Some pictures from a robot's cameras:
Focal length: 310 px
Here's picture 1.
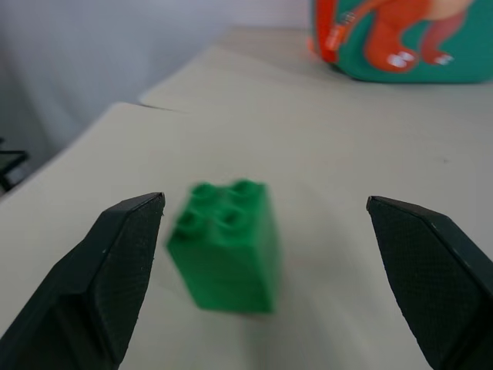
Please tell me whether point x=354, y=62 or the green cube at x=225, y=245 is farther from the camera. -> Checking point x=354, y=62 against the green cube at x=225, y=245, the farther from the camera turns out to be point x=354, y=62.
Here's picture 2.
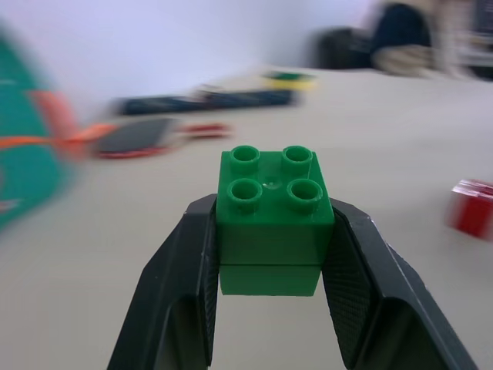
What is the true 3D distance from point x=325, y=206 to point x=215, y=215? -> Point x=325, y=206 and point x=215, y=215 are 3.0cm apart.
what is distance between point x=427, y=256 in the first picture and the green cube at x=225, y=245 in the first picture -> The Euclidean distance from point x=427, y=256 in the first picture to the green cube at x=225, y=245 in the first picture measures 6.0cm.
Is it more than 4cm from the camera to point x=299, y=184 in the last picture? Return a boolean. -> true
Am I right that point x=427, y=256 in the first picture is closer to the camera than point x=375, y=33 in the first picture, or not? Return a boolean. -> true
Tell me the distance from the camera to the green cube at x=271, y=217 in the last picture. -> From the lens, the green cube at x=271, y=217 in the last picture is about 8.1cm away.
